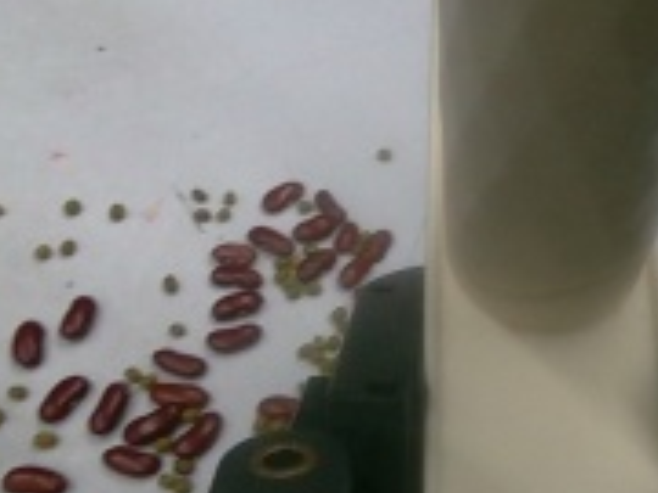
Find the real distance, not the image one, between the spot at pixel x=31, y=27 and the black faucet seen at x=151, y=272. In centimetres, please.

Can't see any black faucet

Measured from the camera, is the spot at pixel x=268, y=71 farther than the spot at pixel x=425, y=308? Yes or no?

Yes

What's the camera depth reading for the red beans seen at x=151, y=399? In centimetres, please.

23.5

